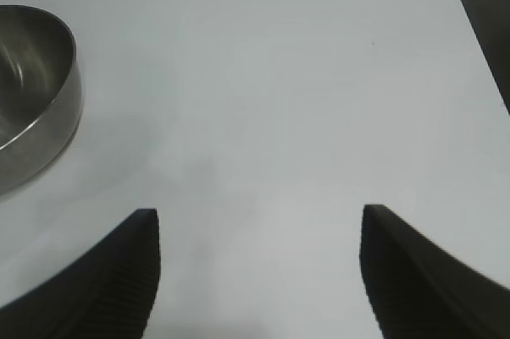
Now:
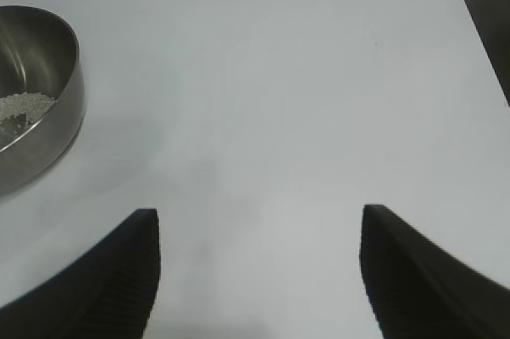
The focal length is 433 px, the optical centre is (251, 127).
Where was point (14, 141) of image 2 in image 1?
[11, 141]
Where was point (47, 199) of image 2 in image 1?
[44, 200]
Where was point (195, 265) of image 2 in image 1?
[193, 265]
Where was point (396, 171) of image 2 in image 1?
[394, 170]
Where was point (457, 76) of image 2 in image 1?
[455, 76]
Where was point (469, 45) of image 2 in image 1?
[467, 45]
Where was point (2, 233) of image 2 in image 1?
out of view
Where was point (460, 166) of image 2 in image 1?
[458, 166]
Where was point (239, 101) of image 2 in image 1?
[237, 100]
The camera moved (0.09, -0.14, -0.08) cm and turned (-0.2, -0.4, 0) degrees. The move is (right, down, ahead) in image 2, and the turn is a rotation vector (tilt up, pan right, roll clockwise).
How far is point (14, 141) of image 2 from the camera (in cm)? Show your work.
Same point in image 1: (11, 141)
Lens distortion: small
Without the rotation = (11, 141) rotated by (0.2, 0.4, 0) degrees = (15, 139)
Parallax in y = 139 - 141 = -2 px, too small to triangulate
Estimated depth ~ 30.8 cm
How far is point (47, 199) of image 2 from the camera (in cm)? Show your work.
Same point in image 1: (44, 200)
Lens distortion: small
Without the rotation = (44, 200) rotated by (0.2, 0.4, 0) degrees = (48, 198)
Parallax in x = 48 - 47 = 1 px, too small to triangulate
Estimated depth ~ 36.7 cm
